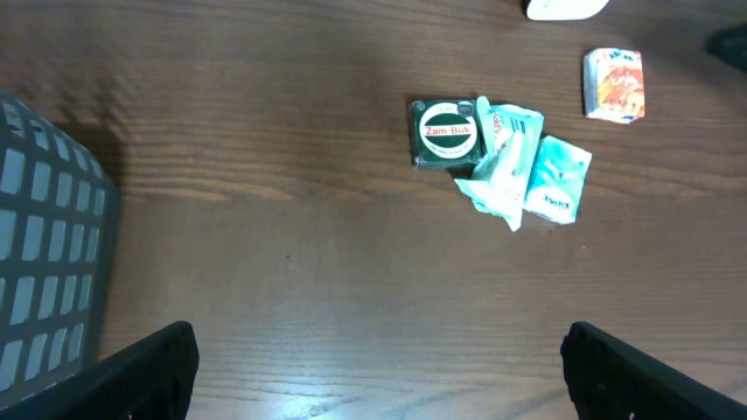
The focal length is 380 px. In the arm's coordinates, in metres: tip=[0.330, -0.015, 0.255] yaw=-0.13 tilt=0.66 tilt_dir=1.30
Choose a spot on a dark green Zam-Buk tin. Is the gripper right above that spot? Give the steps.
Dark green Zam-Buk tin: at (447, 144)
Going straight down, the gripper lands at: (342, 301)
Offset right in the picture ≈ 0.095 m
Offset up in the picture ≈ 0.148 m
Picture right, in the arm's axes = (cos(yaw), sin(yaw)) = (cos(-0.13), sin(-0.13)) = (0.992, -0.130)
Picture up, in the arm's axes = (-sin(yaw), cos(yaw)) = (0.130, 0.992)
Move = offset right × picture right + offset up × picture up = 0.095 × (0.992, -0.130) + 0.148 × (0.130, 0.992) = (0.113, 0.134) m
New position = tip + move = (0.330, -0.015) + (0.113, 0.134) = (0.443, 0.119) m
Distance to move = √(0.113² + 0.134²) = 0.175 m
Lined up (within 0.02 m)? 0.175 ≥ 0.02, so no
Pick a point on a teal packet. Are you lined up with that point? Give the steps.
Teal packet: at (564, 159)
Going straight down, the gripper lands at: (342, 301)
Offset right in the picture ≈ 0.208 m
Offset up in the picture ≈ 0.136 m
Picture right, in the arm's axes = (cos(yaw), sin(yaw)) = (cos(-0.13), sin(-0.13)) = (0.992, -0.130)
Picture up, in the arm's axes = (-sin(yaw), cos(yaw)) = (0.130, 0.992)
Move = offset right × picture right + offset up × picture up = 0.208 × (0.992, -0.130) + 0.136 × (0.130, 0.992) = (0.224, 0.108) m
New position = tip + move = (0.330, -0.015) + (0.224, 0.108) = (0.554, 0.093) m
Distance to move = √(0.224² + 0.108²) = 0.249 m
Lined up (within 0.02 m)? 0.249 ≥ 0.02, so no
